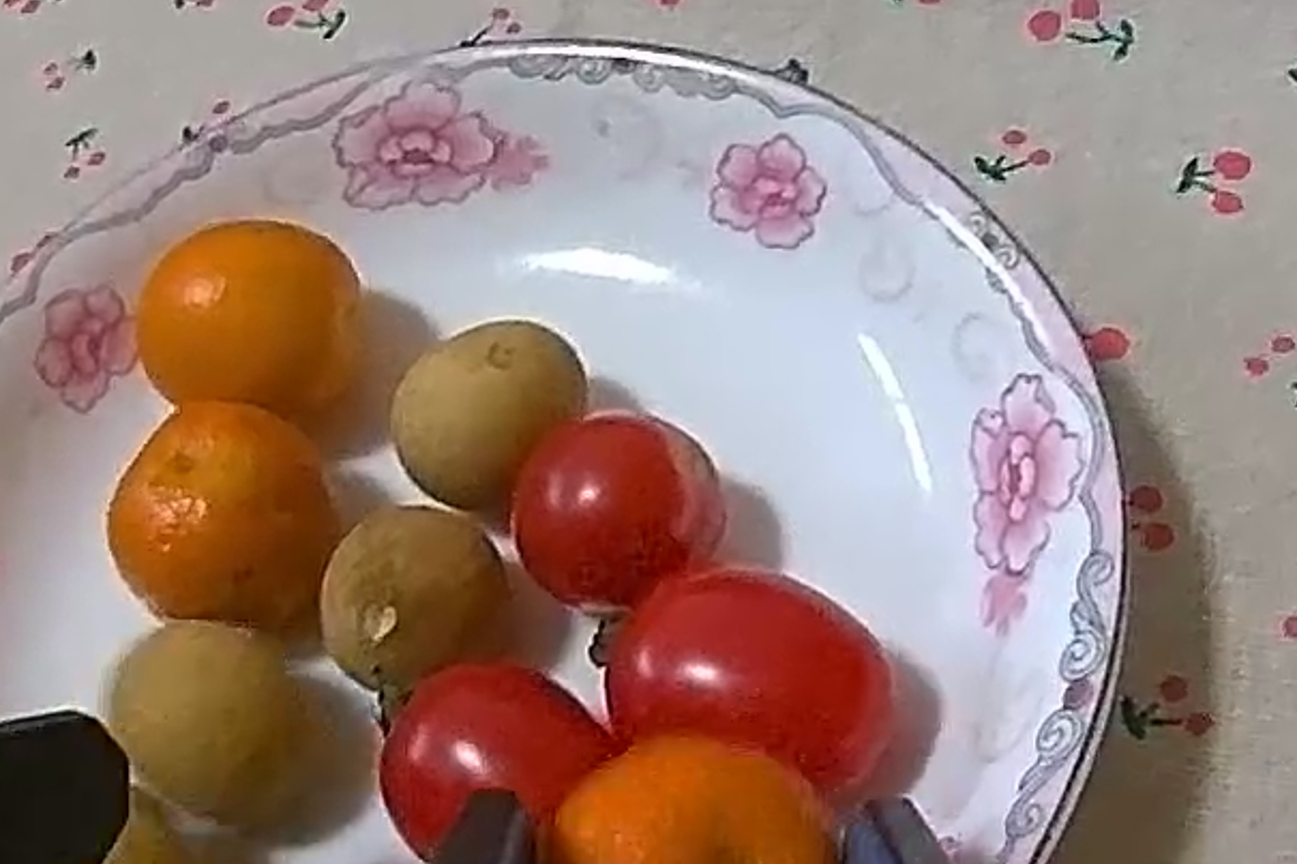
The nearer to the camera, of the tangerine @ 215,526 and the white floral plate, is the tangerine.
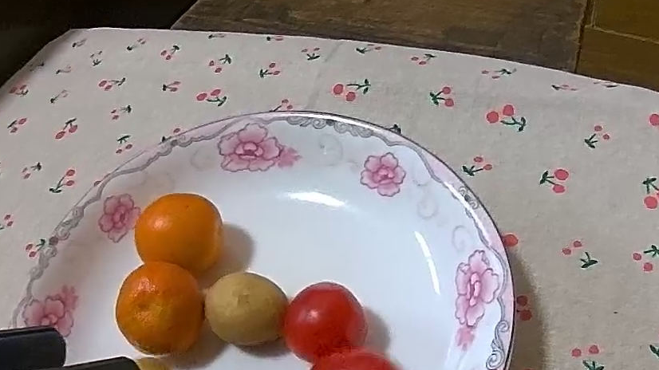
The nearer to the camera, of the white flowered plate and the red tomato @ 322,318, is the red tomato.
